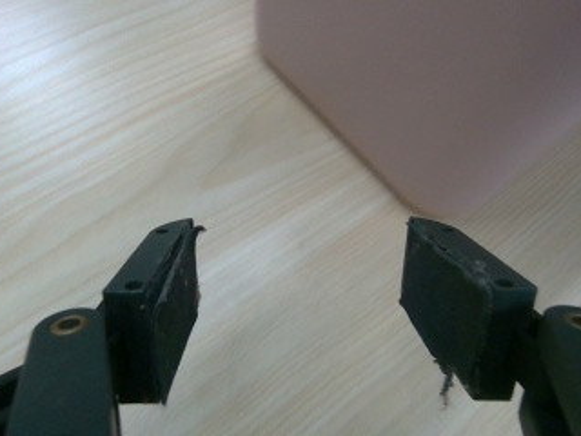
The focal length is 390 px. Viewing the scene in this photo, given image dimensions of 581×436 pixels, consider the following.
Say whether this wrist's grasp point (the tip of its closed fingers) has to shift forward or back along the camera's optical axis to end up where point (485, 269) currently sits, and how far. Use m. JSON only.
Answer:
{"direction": "back", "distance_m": 0.036}

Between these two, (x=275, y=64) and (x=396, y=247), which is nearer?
(x=396, y=247)

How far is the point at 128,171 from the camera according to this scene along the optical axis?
17.3 cm

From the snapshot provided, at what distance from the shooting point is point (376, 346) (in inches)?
5.80

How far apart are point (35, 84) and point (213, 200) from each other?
0.112 meters

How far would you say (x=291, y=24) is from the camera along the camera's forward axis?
181mm

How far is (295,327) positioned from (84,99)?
14.9cm

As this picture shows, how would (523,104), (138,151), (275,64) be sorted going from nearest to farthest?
1. (523,104)
2. (138,151)
3. (275,64)

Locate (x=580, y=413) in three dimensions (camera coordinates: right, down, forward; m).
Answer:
(0.037, 0.025, 0.052)

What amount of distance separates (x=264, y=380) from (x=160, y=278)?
0.260ft

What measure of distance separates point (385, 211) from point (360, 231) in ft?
0.052

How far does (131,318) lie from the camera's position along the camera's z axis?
0.223 ft

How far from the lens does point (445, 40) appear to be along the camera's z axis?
131 mm

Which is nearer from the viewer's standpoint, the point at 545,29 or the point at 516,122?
the point at 545,29

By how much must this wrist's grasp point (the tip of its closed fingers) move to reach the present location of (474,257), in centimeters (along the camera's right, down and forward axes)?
(3.3, 0.2, -3.1)

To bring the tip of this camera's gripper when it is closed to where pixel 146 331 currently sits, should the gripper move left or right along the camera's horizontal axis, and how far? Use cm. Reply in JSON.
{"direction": "left", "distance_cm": 3.0}

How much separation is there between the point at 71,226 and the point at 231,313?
77mm

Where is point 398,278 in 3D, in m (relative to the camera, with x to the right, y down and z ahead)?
(0.043, 0.025, 0.161)

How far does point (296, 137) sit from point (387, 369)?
110 mm

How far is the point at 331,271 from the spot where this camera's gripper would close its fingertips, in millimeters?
51

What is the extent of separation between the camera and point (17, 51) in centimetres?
19.6

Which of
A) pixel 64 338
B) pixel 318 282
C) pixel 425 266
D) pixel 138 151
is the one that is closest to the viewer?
pixel 64 338

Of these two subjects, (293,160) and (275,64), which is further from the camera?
(275,64)

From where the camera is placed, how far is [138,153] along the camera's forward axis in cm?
17.8

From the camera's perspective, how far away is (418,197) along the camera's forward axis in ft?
0.576

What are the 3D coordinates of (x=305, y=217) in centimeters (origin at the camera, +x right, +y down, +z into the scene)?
(0.6, 0.0, 17.1)

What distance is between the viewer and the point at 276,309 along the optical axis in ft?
0.496
